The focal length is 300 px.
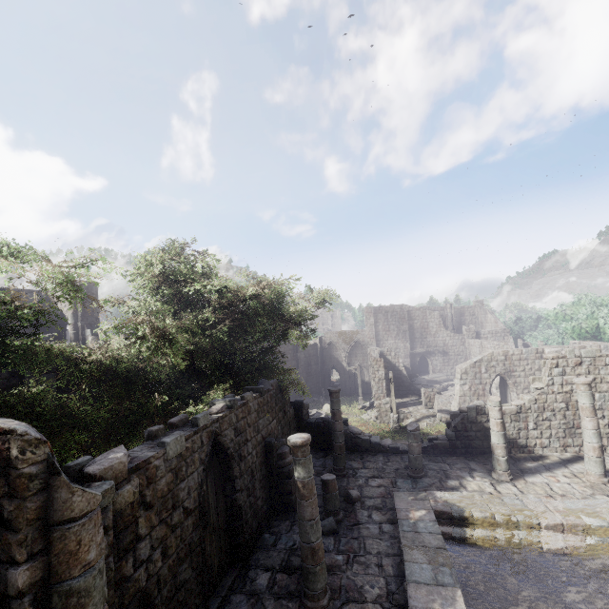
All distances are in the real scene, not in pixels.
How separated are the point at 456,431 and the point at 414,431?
3.58 meters

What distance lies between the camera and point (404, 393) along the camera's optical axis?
3678cm

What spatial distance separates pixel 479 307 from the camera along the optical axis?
5284 centimetres

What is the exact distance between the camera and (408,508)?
1076cm

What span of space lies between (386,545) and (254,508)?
4337 millimetres

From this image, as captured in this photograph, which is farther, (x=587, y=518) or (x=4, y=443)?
(x=587, y=518)

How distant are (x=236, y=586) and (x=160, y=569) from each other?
3.55 meters

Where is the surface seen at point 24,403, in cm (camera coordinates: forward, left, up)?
(950, 874, -310)

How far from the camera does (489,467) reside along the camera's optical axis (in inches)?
549

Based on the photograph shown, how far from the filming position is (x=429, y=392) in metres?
31.0

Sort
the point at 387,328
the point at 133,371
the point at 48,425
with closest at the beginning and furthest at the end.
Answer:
the point at 48,425
the point at 133,371
the point at 387,328

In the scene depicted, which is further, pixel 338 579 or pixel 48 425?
pixel 48 425

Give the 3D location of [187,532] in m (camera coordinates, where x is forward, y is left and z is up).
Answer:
(6.86, 2.63, -5.14)

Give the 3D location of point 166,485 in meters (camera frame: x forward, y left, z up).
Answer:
(6.33, 2.88, -3.77)

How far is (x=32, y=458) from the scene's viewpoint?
3662mm

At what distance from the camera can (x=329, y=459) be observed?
16.0 meters

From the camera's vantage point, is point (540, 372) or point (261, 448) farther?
point (540, 372)

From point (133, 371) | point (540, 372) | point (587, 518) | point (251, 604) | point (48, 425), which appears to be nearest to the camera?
point (251, 604)

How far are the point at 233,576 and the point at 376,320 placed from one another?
41716mm

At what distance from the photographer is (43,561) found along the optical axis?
3.68 meters

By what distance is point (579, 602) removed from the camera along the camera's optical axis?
7.45 metres

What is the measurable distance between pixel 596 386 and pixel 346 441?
12.4m

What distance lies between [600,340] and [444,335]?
55.2ft
